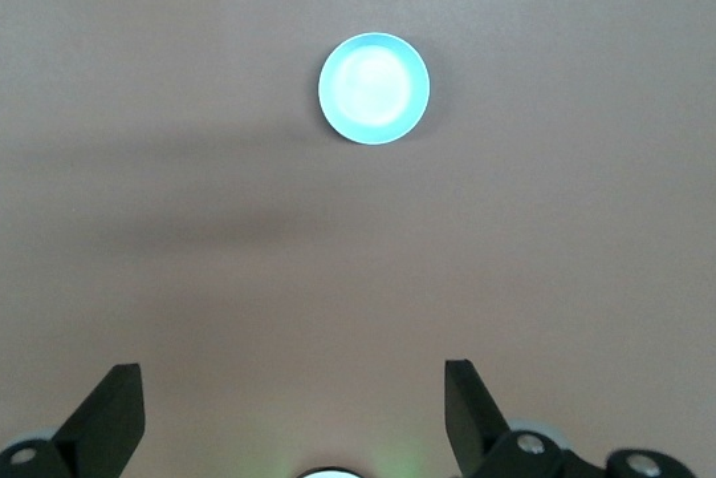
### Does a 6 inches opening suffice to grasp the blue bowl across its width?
yes

